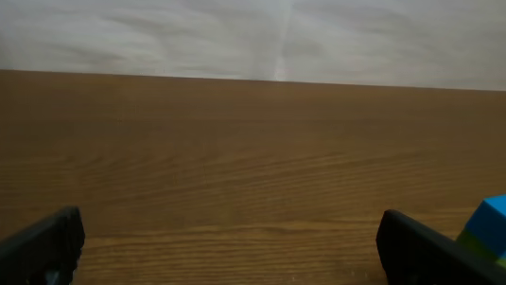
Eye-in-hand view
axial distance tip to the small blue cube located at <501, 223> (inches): 5.5
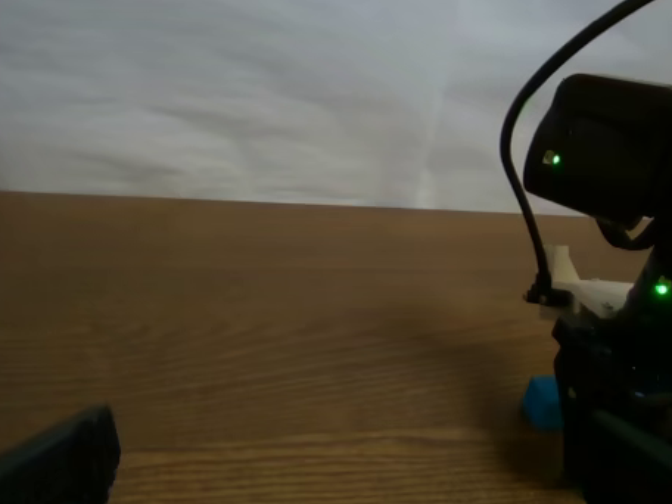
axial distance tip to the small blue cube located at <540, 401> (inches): 7.8
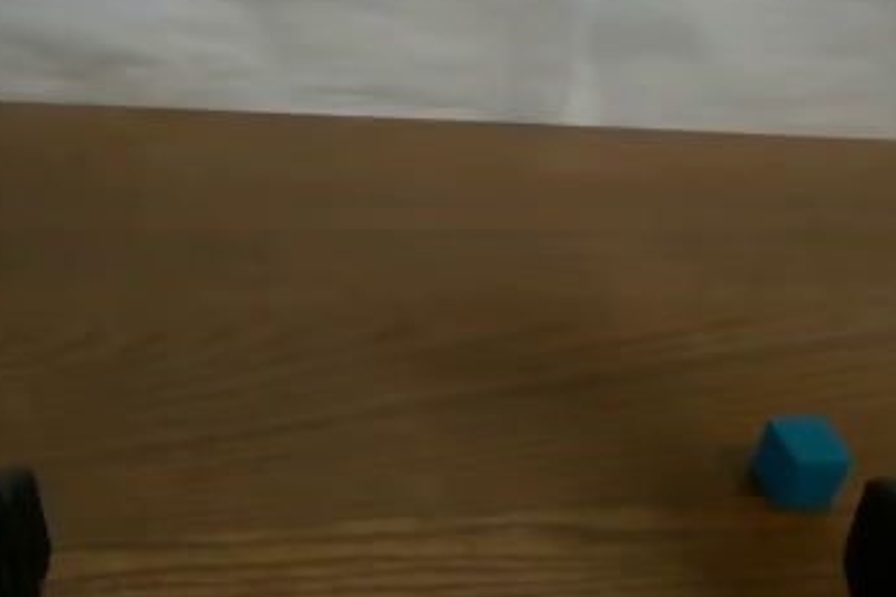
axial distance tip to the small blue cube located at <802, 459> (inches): 7.7
